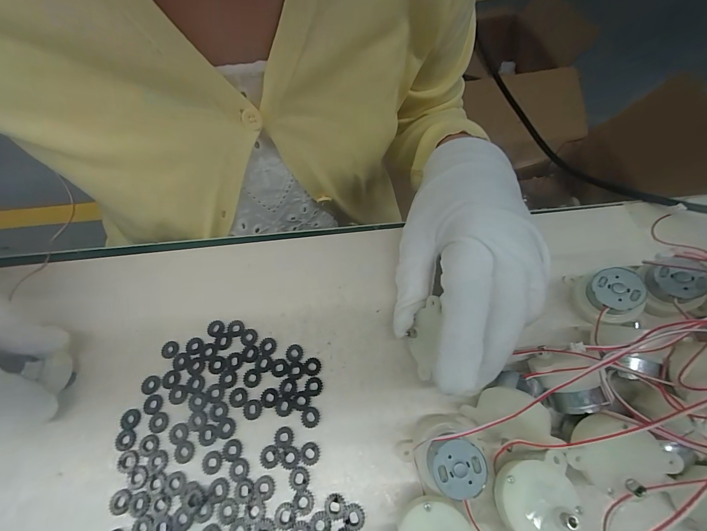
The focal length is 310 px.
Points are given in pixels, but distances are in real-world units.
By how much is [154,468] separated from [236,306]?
0.315ft

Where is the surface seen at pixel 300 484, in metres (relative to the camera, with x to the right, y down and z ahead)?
(-0.027, 0.113, 0.161)

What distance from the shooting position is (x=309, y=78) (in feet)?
0.631

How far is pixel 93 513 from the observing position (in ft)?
0.527

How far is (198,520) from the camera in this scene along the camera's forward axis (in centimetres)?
15.7

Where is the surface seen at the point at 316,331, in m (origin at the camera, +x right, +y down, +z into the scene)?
(-0.023, 0.042, 0.198)

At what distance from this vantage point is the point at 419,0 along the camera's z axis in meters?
0.194

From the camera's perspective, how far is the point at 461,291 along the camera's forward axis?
0.494 feet

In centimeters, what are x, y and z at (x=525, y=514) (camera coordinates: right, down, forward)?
(7.2, 10.4, 13.0)

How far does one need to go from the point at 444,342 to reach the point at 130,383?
18.9 cm

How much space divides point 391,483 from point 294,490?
5.0cm

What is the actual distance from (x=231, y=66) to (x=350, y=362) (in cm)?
18.9

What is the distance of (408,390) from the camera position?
18.0cm

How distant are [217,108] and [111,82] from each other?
0.052m

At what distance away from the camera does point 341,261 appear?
22.3 centimetres

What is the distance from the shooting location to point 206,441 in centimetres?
17.3

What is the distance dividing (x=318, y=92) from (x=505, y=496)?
23.6cm

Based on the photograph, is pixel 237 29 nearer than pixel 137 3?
No

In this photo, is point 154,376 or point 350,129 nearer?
point 154,376

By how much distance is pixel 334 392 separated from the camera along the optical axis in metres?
0.182

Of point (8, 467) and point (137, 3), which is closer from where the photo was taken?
point (137, 3)
